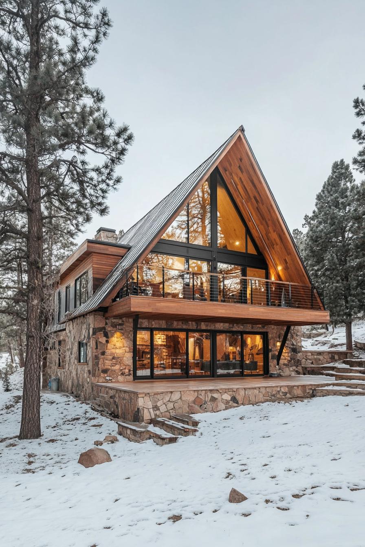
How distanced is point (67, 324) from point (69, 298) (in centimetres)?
127

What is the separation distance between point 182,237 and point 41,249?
5.29 m

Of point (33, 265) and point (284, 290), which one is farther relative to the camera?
point (284, 290)

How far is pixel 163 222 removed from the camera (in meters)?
11.2

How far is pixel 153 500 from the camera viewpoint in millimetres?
4539

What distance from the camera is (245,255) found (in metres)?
14.5

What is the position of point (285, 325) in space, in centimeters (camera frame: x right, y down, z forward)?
(390, 197, 1459)

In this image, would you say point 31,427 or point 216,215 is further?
point 216,215

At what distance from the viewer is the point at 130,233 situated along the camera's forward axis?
54.7ft

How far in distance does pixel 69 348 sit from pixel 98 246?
4678mm

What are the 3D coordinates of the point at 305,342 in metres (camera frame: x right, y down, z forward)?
(8.34, 4.70, 26.03)

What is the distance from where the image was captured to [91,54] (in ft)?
28.4

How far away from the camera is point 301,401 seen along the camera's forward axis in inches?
386

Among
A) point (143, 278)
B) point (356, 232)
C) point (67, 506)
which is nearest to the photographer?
point (67, 506)

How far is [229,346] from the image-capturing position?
13.8 m

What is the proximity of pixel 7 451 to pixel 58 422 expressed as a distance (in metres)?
2.33

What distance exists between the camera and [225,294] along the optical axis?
44.0 ft

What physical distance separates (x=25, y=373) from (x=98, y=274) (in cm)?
491

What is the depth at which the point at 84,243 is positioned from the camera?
41.9ft

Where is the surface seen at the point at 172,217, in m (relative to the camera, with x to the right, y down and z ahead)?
(-0.29, -1.64, 11.19)

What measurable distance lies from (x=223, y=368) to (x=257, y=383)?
2.61 metres

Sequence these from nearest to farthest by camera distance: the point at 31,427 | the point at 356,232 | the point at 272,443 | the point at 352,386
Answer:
the point at 272,443, the point at 31,427, the point at 352,386, the point at 356,232

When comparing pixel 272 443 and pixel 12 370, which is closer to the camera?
pixel 272 443
